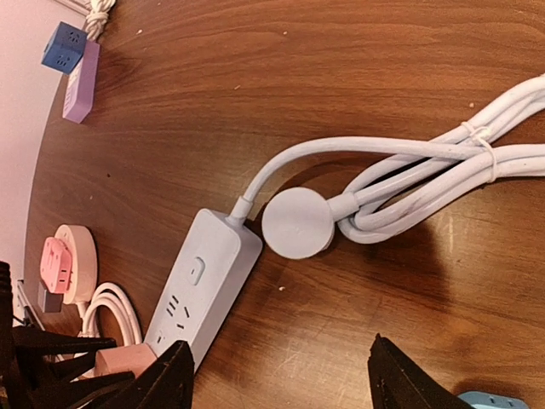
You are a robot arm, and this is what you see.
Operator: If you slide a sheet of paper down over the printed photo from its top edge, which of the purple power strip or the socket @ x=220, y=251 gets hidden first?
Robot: The purple power strip
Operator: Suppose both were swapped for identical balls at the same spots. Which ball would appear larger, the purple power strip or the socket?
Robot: The socket
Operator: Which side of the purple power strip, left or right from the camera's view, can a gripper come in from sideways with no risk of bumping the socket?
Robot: Left
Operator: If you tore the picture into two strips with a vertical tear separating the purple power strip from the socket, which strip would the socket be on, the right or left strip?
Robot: Right
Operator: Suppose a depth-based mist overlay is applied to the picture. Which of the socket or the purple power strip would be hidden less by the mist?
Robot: The socket
